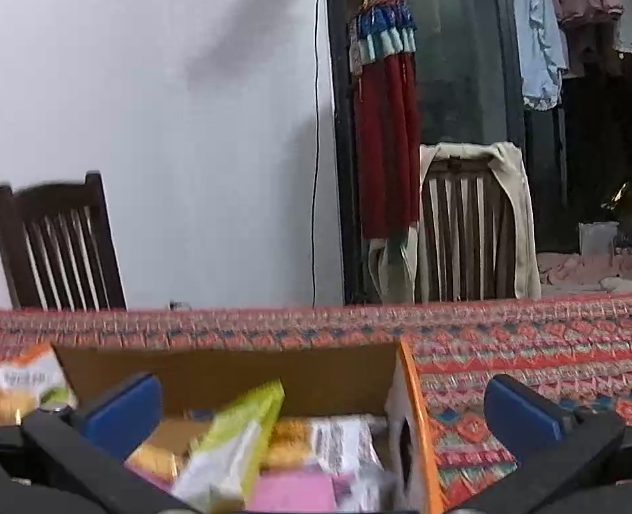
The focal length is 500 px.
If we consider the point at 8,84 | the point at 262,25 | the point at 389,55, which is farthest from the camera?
the point at 262,25

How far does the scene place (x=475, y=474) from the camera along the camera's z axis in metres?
0.310

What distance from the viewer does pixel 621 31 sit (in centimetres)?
226.0

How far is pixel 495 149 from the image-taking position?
1556mm

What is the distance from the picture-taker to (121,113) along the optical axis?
1.419 m

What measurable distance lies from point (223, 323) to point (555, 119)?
3.124 meters

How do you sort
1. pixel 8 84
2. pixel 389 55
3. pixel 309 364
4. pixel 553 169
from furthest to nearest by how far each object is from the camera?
pixel 553 169
pixel 389 55
pixel 8 84
pixel 309 364

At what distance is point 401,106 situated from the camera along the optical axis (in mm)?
1461

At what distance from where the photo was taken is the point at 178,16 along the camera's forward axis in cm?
181.2

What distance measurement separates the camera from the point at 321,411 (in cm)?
40.3

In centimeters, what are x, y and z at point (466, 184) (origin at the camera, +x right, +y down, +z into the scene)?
(50.0, -24.2, 158.9)

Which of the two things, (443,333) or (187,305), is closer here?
(443,333)

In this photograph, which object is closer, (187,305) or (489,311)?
(489,311)

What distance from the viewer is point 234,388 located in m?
0.405

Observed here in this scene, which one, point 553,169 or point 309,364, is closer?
point 309,364

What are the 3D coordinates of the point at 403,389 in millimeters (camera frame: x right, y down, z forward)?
(62, 93, 340)

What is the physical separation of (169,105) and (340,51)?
2.228 ft

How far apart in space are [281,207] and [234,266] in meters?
0.318

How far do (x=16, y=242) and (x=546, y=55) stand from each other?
8.102ft

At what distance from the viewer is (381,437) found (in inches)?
14.19

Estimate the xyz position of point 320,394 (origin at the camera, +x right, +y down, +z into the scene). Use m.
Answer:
(0.004, 0.113, 0.399)

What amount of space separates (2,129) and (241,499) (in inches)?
39.86

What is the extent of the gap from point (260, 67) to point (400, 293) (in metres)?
1.054
